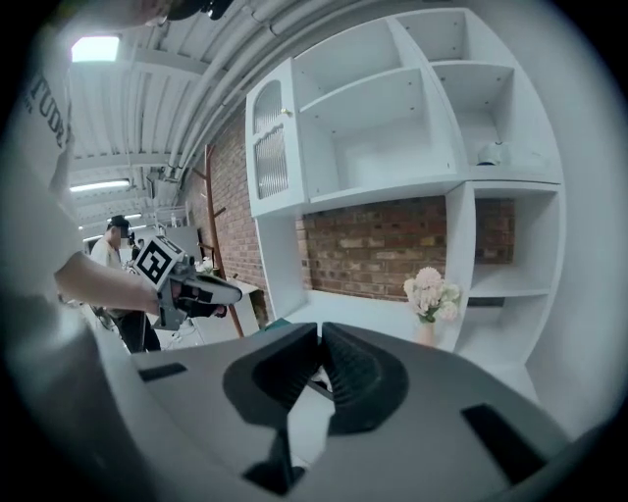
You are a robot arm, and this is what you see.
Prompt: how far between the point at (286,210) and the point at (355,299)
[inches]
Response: 20.7 in.

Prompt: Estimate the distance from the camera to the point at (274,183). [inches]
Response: 19.4 in.

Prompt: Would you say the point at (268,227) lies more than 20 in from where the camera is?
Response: Yes.

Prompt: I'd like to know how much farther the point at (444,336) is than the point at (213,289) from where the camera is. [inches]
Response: 5.1 in.

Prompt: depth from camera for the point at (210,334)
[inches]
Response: 34.2 in.

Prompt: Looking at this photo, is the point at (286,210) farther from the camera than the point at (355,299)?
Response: No.

